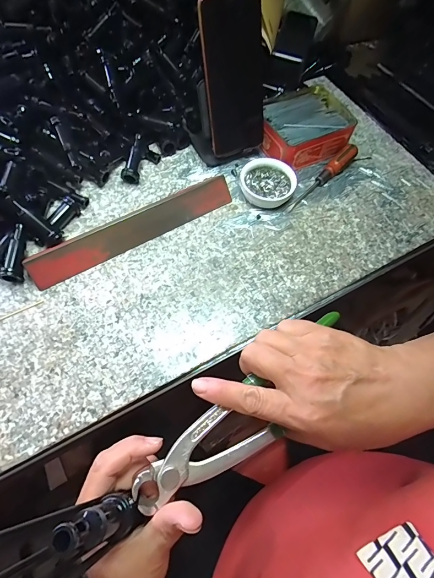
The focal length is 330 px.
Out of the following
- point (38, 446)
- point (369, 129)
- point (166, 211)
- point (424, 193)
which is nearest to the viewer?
point (38, 446)

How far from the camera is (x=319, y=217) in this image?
0.44 m

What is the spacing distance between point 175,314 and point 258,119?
29.7 cm

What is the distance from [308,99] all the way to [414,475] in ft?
1.66

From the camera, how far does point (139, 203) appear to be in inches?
17.17

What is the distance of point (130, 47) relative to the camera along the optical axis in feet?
1.53

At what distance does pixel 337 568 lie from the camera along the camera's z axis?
0.714 ft

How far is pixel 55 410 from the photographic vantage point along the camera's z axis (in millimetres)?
315

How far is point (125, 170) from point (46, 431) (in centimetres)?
31.9

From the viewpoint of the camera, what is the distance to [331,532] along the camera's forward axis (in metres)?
0.25

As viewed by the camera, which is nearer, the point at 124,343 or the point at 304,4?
the point at 124,343

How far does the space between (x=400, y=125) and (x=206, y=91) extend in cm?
36.9

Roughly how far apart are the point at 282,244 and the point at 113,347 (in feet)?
0.78

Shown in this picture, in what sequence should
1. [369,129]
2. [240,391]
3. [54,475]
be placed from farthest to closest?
[54,475] → [369,129] → [240,391]

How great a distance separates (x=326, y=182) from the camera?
46.4cm

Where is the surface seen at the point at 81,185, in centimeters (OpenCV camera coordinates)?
(-18.4, -14.0, 44.4)

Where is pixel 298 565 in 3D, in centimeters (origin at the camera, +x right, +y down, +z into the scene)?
(6.0, 20.2, 23.9)

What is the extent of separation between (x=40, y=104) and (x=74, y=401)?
14.93 inches

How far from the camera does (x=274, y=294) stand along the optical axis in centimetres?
38.5

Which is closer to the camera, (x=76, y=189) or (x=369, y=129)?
(x=76, y=189)

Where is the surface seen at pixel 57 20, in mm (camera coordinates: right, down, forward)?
(-214, -359, 436)

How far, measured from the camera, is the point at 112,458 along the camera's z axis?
0.22m

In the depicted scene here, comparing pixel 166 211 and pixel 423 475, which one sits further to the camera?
pixel 166 211
